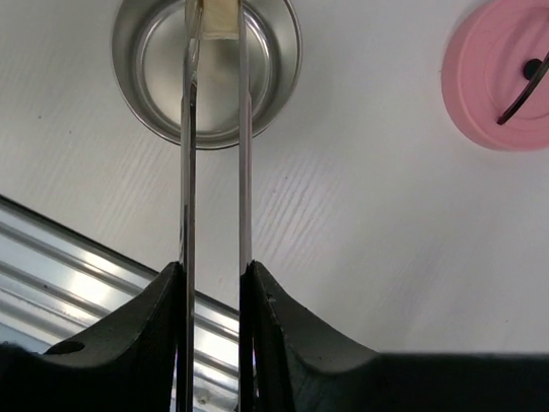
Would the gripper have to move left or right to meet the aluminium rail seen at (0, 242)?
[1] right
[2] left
[2] left
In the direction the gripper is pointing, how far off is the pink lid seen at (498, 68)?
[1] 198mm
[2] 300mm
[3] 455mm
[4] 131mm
[1] 198mm
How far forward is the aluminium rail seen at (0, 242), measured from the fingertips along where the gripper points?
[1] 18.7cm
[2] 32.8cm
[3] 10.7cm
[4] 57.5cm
[3] 10.7cm
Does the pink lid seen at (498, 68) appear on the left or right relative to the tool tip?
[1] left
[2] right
[2] right
